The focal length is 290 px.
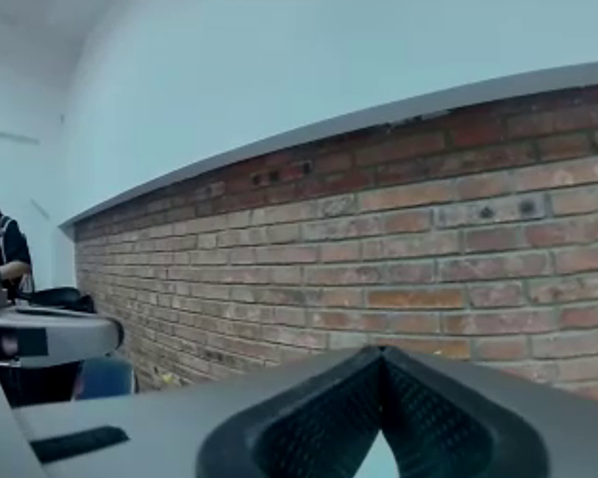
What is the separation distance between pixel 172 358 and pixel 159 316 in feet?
0.634

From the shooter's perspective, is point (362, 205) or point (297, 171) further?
point (297, 171)

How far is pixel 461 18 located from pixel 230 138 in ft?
2.013

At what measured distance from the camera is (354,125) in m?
0.600

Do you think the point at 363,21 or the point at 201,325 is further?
the point at 201,325

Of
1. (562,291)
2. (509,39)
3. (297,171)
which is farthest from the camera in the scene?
(297,171)

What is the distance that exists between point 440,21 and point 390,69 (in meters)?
0.136

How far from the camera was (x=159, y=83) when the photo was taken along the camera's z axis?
1.043 meters

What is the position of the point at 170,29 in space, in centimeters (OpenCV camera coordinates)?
(-58.3, -84.0, 103.5)

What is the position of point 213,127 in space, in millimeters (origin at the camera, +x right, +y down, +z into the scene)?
(-255, -311, 802)

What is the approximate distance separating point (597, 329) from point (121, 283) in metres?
1.997

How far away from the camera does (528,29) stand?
30.8 centimetres

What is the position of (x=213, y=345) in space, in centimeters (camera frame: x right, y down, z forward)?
(-32.0, 38.2, 105.3)

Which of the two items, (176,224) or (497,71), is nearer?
(497,71)

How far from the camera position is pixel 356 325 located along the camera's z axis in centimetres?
68.9

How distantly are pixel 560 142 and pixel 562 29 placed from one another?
219mm

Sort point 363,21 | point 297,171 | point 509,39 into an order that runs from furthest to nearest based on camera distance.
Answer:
point 297,171, point 363,21, point 509,39

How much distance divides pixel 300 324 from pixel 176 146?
0.678 m

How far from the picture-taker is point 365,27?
50.2cm

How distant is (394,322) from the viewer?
2.058 feet

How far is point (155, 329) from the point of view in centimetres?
134.4

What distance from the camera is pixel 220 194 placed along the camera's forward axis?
999 mm

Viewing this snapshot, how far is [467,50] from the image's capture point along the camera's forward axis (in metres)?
0.380
